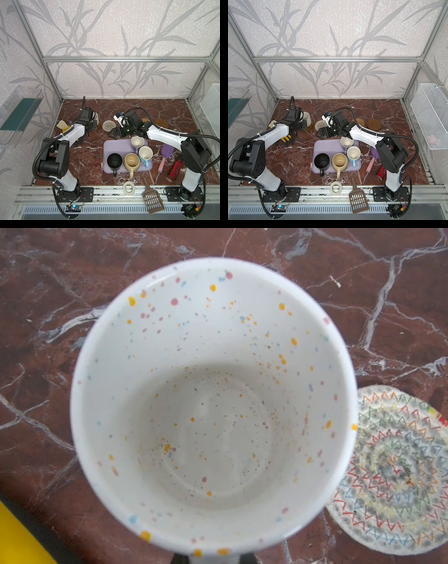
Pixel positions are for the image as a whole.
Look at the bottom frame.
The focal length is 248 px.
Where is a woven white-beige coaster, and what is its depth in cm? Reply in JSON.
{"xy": [406, 472], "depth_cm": 16.8}
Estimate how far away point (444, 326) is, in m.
0.194
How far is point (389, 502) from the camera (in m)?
0.165
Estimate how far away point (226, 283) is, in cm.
8.5
